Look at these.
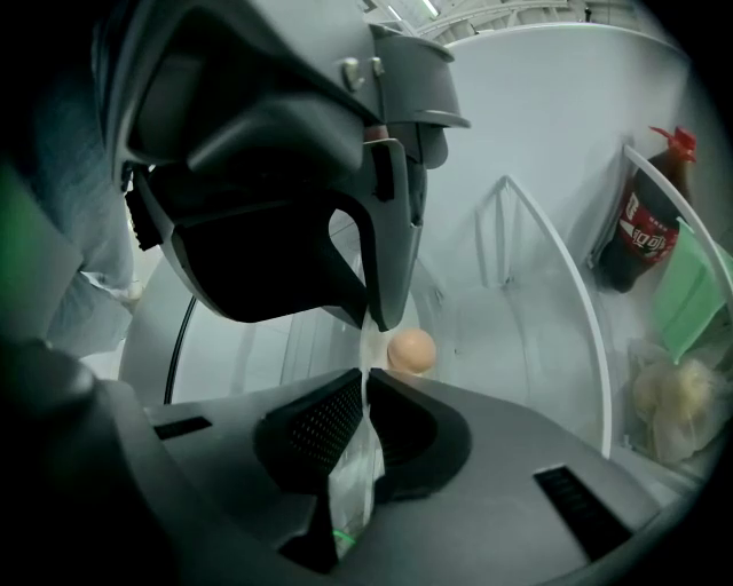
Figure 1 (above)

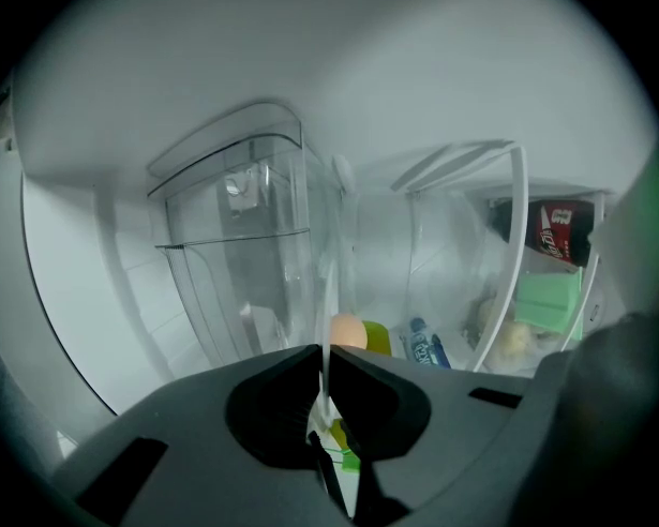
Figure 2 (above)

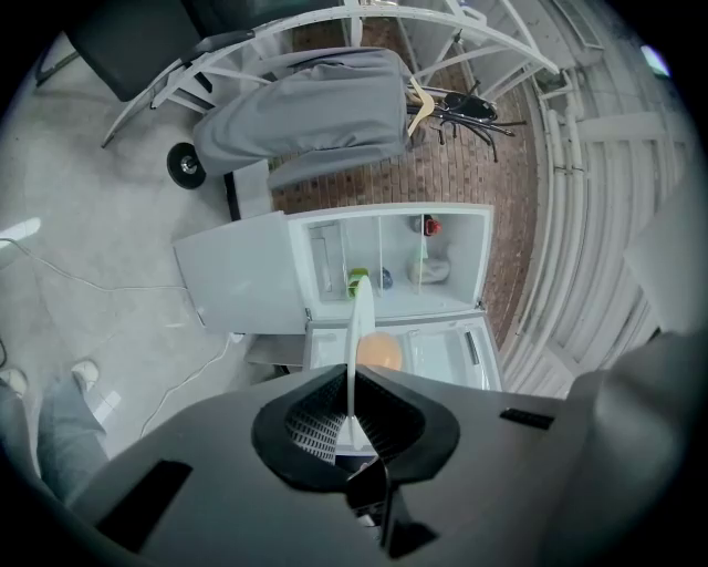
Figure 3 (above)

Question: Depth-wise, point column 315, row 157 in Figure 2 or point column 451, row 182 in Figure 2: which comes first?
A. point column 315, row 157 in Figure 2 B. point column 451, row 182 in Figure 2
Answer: A. point column 315, row 157 in Figure 2

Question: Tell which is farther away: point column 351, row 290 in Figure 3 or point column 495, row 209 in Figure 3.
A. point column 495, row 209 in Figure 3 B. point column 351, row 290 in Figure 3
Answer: A. point column 495, row 209 in Figure 3

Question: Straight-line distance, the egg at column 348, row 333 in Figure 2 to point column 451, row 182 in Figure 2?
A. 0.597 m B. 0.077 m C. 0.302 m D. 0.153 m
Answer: C. 0.302 m

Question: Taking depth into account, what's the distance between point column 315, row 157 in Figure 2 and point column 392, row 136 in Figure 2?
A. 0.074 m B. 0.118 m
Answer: A. 0.074 m

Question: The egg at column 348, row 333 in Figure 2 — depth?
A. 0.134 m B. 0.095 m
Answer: A. 0.134 m

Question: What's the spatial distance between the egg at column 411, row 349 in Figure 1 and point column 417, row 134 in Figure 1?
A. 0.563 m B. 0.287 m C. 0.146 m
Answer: C. 0.146 m

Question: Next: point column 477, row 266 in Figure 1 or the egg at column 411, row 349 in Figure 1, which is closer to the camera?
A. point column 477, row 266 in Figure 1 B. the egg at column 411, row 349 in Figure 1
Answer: B. the egg at column 411, row 349 in Figure 1

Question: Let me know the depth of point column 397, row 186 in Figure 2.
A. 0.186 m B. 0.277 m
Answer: B. 0.277 m

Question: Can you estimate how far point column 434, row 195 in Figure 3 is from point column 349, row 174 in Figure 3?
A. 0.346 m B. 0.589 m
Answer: B. 0.589 m

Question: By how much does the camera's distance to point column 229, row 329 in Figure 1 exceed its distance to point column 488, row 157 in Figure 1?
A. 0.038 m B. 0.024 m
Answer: A. 0.038 m

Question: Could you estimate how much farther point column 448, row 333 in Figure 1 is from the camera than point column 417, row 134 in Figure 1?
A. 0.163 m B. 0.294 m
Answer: B. 0.294 m

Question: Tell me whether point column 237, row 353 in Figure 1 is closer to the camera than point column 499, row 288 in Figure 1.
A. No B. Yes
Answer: B. Yes

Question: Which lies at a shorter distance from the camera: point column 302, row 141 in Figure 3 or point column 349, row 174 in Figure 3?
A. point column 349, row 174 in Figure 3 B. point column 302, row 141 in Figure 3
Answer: B. point column 302, row 141 in Figure 3

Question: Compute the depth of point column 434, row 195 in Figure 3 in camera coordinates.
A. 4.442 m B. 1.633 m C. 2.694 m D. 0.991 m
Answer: D. 0.991 m

